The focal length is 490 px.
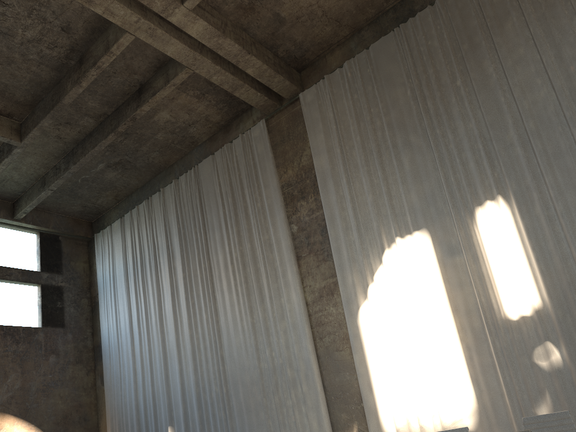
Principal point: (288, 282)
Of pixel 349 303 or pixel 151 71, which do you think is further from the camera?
pixel 151 71

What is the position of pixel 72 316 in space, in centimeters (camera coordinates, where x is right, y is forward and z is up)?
(-679, 1560, -108)

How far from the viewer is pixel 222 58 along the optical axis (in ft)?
34.8

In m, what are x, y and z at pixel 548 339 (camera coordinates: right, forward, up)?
(3.98, 7.54, -0.86)

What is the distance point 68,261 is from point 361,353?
11.0 meters

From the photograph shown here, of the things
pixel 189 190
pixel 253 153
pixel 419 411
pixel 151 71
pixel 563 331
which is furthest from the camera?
pixel 189 190

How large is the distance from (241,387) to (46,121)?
742cm

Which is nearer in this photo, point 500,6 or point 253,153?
point 500,6

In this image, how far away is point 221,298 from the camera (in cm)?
1218

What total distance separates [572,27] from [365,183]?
418 cm

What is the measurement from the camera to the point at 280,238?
11.3 meters

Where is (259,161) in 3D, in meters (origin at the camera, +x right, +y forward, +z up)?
(-0.70, 11.99, 2.95)

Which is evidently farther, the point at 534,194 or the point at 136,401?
the point at 136,401

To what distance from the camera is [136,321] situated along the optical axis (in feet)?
46.7

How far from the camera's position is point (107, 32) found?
9620 millimetres

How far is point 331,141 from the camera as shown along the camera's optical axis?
10.7 metres

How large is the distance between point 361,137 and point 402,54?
1771 millimetres

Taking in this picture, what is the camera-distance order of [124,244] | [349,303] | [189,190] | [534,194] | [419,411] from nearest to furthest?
[534,194]
[419,411]
[349,303]
[189,190]
[124,244]

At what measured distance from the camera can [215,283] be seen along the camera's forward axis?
12384 millimetres

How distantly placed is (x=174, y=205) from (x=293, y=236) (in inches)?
172

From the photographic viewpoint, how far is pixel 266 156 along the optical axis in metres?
11.9

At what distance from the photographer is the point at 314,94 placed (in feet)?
36.6

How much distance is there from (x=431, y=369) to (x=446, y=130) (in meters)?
4.35
